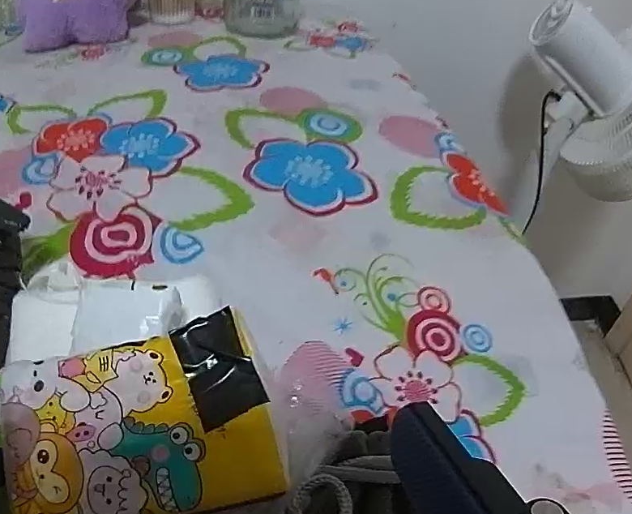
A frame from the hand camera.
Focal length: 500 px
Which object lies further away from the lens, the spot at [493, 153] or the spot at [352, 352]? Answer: The spot at [493, 153]
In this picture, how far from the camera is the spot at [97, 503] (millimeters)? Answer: 105 mm
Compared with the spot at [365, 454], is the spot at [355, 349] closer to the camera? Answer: No
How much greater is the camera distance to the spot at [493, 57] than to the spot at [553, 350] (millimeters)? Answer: 487 mm
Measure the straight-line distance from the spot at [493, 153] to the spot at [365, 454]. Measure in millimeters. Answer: 797 mm
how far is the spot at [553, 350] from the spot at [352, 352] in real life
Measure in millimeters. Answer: 105 mm
